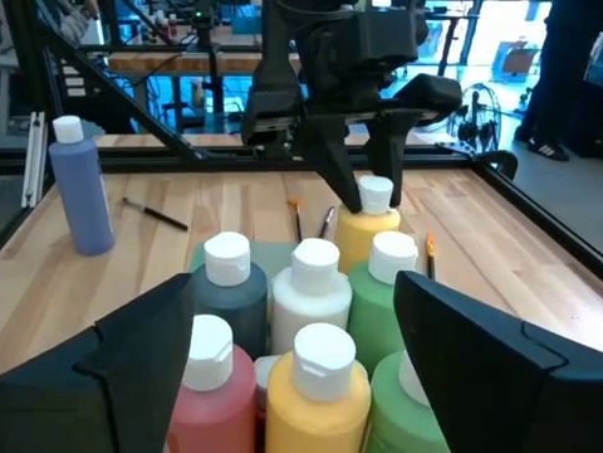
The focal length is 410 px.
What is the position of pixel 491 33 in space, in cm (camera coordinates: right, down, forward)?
(208.8, -212.8, 465.3)

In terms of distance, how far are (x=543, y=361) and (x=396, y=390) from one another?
13.8 centimetres

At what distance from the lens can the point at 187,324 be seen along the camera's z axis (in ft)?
0.315

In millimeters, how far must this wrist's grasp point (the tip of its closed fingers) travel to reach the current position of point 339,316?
141

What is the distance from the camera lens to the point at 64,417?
0.045 m

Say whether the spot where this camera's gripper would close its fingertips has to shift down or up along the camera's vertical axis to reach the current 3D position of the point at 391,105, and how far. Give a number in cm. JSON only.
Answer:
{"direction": "up", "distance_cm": 11.7}

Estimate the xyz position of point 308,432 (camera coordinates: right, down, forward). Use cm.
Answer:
(0.3, 8.9, 17.9)

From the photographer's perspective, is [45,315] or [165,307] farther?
[45,315]

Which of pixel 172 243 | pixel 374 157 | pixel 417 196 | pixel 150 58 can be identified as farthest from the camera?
pixel 150 58

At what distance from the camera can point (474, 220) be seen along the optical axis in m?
0.612

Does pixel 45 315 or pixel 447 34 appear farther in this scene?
pixel 447 34

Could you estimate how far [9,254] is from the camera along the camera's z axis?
1.535ft

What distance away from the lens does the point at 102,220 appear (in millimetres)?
469

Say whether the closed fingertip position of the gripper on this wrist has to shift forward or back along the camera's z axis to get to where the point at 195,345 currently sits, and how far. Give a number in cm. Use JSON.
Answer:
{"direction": "forward", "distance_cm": 6.5}

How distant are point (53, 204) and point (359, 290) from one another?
0.518m

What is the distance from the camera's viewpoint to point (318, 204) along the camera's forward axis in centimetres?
62.4

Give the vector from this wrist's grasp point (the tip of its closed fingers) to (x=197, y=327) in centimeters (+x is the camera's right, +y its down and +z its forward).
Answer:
(-4.8, 2.9, 7.3)

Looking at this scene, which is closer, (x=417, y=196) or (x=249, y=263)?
(x=249, y=263)

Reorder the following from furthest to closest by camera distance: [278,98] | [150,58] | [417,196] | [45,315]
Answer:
[150,58] > [417,196] > [45,315] > [278,98]

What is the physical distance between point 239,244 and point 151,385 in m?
0.171

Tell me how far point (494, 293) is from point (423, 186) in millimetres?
261

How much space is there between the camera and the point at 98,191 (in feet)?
1.478

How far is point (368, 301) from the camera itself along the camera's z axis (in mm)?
253

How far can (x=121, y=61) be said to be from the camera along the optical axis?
1504 mm

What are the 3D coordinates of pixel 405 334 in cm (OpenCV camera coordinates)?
(2.6, 2.7, 10.5)

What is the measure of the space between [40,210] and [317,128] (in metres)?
0.462

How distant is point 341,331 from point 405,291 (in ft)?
0.289
